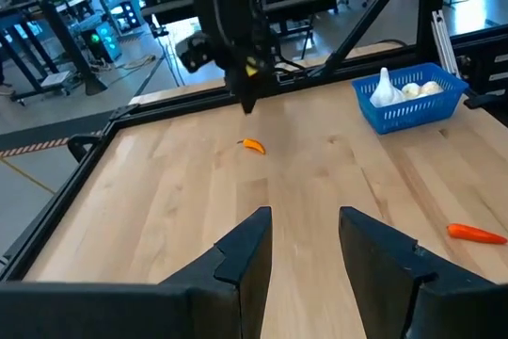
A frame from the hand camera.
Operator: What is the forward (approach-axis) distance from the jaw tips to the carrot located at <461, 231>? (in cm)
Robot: Approximately 18.9 centimetres.
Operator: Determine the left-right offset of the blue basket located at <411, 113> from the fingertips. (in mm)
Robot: Right 197 millimetres.
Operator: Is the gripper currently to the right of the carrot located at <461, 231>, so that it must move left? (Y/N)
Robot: N.
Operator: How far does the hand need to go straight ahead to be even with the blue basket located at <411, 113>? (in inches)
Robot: Approximately 15.2 inches.
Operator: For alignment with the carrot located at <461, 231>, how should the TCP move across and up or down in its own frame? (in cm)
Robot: Right 18.5 centimetres; down 11.5 centimetres.
